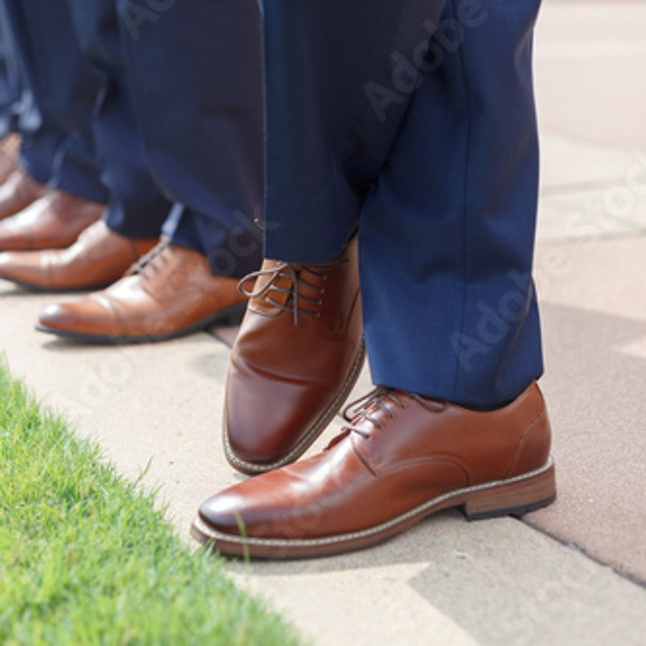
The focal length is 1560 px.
1. the brown leather dress shoe at 390,478, width
Give it in m. Roughly is fine.
Around 0.1 m, I'd say.
2. Check which is bigger: the brown leather dress shoe at 390,478 or the shoe heel at 513,497.
Looks like the brown leather dress shoe.
